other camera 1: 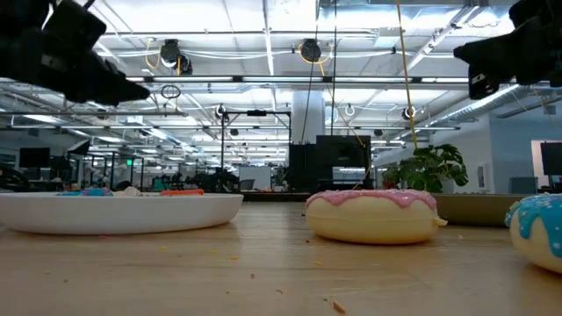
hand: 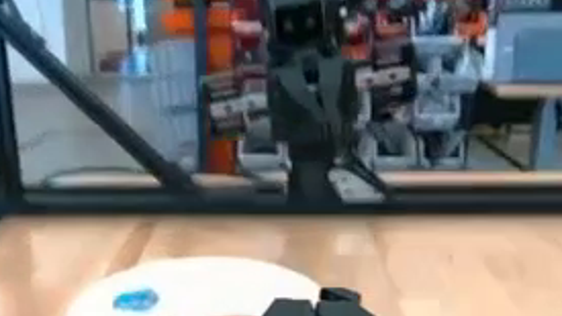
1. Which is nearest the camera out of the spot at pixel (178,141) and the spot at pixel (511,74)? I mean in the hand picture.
the spot at pixel (511,74)
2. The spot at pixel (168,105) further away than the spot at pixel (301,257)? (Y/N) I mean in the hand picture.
Y
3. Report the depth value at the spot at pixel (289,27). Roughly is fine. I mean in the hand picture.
about 557mm
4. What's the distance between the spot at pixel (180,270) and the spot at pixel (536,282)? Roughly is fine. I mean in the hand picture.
about 310mm
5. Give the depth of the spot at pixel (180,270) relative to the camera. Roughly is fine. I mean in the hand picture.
about 560mm
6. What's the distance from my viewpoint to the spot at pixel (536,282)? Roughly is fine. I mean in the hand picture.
about 582mm
